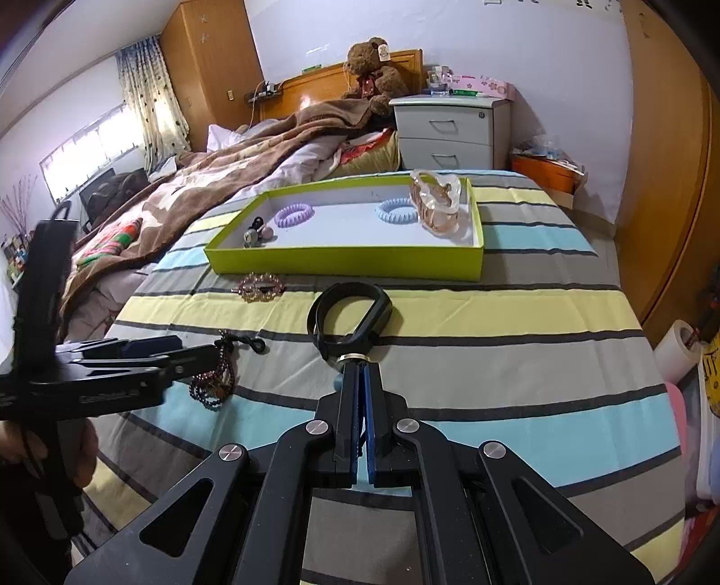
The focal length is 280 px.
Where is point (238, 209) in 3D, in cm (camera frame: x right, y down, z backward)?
(-20.4, -15.8, -42.4)

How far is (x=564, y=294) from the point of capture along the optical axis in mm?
178

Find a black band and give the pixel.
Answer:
(351, 317)

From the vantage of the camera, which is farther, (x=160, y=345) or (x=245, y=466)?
(x=160, y=345)

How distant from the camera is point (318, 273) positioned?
0.24 m

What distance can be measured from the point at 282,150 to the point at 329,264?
80.7cm

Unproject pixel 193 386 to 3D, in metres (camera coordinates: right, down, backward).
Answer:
(-0.127, 0.065, -0.180)

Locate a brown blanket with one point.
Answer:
(234, 180)

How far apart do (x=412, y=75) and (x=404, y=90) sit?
159mm

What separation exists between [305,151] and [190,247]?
1.927 ft

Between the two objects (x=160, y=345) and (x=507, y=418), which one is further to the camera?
(x=160, y=345)

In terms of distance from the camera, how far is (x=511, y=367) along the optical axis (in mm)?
150

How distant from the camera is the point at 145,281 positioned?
0.32 metres

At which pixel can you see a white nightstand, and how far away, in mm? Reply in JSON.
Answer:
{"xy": [450, 131], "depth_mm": 814}

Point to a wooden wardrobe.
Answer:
(666,189)

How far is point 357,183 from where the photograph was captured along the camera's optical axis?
0.32 m

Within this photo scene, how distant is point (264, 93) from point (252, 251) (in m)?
2.10

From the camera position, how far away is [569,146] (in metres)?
0.84

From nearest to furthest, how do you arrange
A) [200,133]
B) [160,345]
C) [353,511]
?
[353,511] → [160,345] → [200,133]

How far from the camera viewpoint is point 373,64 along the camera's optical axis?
89.0 cm

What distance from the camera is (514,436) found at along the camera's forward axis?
0.12m
